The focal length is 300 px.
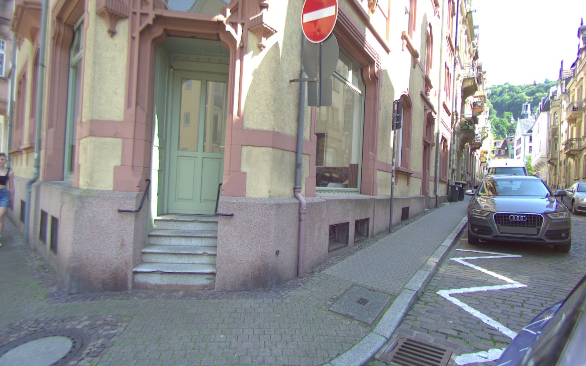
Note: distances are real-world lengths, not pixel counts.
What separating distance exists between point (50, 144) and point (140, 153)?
3433 mm

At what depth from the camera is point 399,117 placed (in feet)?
27.9

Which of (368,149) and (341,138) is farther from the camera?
(341,138)

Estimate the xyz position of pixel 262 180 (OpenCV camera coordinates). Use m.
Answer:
(-0.34, 0.01, 3.89)

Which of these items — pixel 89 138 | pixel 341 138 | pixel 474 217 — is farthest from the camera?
pixel 341 138

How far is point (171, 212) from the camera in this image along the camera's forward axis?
471cm

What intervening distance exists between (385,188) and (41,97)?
816cm

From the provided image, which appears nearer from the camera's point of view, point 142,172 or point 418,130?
point 142,172

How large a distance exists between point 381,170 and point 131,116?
223 inches

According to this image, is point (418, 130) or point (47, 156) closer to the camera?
point (47, 156)

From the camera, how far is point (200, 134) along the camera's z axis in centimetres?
478

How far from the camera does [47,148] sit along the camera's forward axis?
5.78 m

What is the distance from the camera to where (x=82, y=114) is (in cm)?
397

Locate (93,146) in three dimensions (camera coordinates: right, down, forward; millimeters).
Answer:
(-2376, -385, 3675)

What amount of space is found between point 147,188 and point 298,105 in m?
2.32

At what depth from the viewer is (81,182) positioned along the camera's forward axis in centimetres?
387

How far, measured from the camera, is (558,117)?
1604 inches

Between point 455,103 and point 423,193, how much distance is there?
8.22m

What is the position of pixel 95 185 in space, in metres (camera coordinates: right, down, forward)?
(-2.35, 0.07, 3.69)

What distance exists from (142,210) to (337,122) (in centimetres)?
649

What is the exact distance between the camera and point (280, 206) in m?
3.86

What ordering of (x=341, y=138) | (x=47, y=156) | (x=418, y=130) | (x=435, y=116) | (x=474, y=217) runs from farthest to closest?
1. (x=435, y=116)
2. (x=418, y=130)
3. (x=341, y=138)
4. (x=474, y=217)
5. (x=47, y=156)

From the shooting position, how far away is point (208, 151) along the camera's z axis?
15.8 feet
